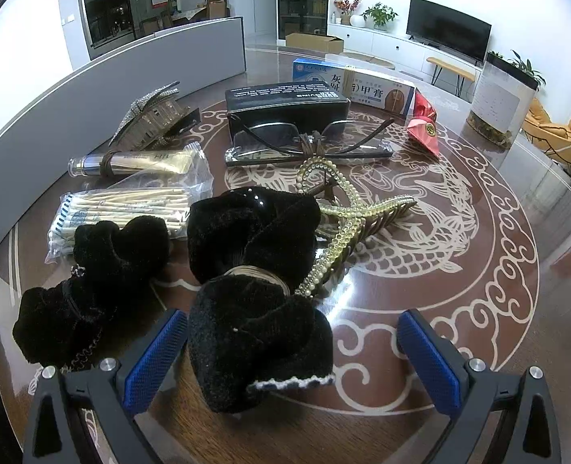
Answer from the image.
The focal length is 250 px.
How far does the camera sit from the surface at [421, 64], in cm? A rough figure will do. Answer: 187 cm
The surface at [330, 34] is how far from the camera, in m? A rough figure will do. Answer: 2.29 m
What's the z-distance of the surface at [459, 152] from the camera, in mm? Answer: 210 mm
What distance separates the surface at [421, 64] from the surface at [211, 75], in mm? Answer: 2665 mm
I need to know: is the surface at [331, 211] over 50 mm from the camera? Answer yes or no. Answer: yes
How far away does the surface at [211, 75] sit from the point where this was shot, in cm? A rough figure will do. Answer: 31 cm
